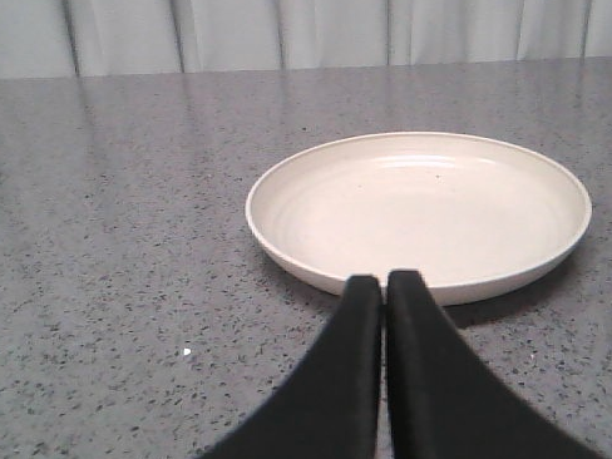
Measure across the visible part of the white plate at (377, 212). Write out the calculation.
Physical size ≈ 18.7 cm
Edges: (247, 200), (583, 231)
Size in the image = √((583 − 247)² + (231 − 200)²) = 337 px
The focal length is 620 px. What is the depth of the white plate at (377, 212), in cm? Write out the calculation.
Depth = focal length × physical size / size in the image = 620 × 18.7 / 337 = 34.4 cm
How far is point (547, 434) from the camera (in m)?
0.068
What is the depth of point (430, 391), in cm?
7.7
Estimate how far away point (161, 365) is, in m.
0.276
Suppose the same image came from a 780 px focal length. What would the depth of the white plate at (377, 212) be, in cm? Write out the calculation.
Depth = focal length × physical size / size in the image = 780 × 18.7 / 337 = 43.3 cm
